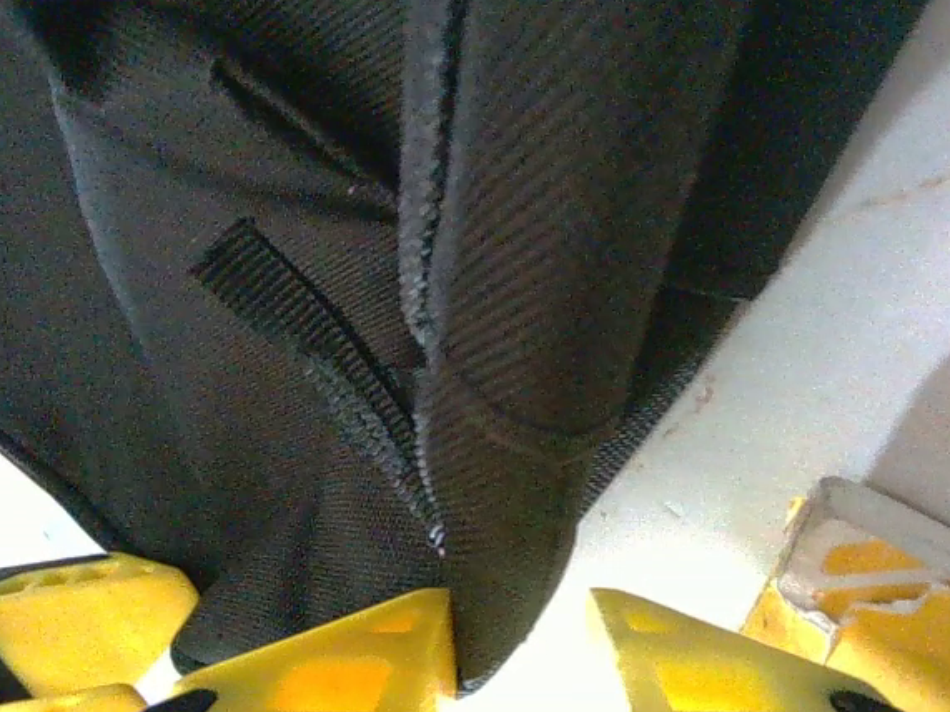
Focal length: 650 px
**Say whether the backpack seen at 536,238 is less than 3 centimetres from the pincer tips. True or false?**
False

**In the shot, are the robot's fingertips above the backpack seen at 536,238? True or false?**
False

